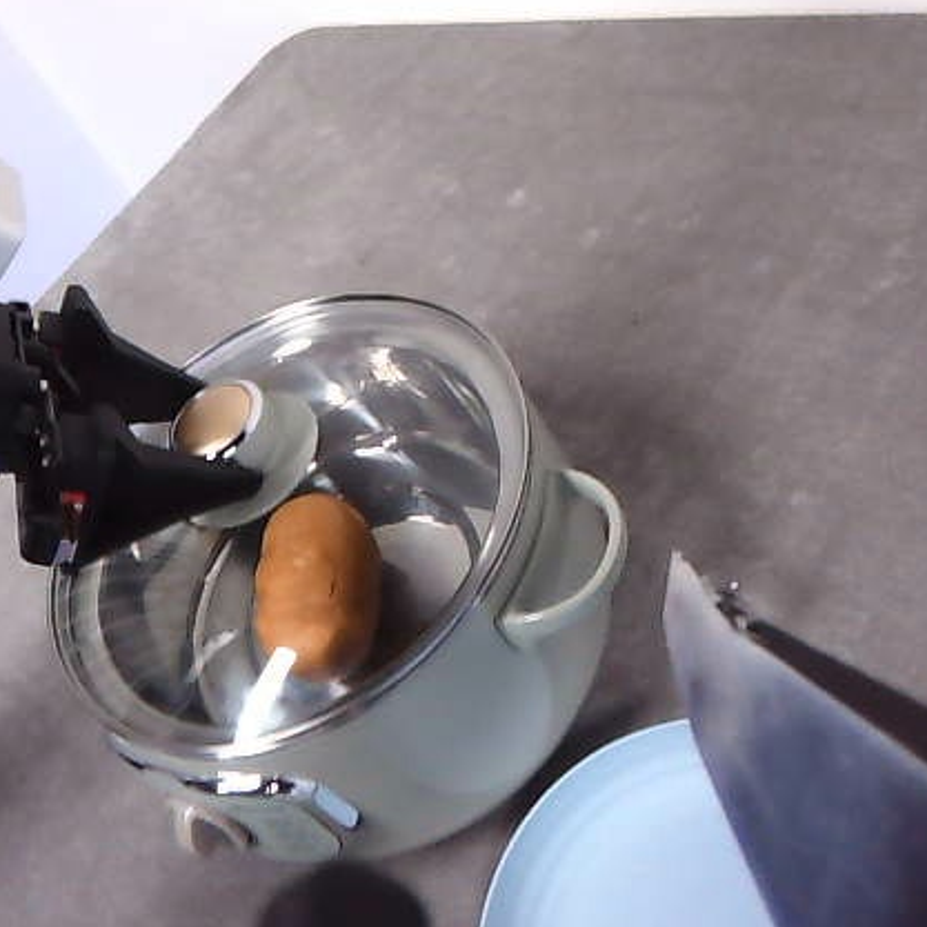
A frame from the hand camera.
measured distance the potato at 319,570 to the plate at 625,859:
174 mm.
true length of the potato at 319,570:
88 mm.
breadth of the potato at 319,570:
56 mm.
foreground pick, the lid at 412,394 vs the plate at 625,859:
The plate.
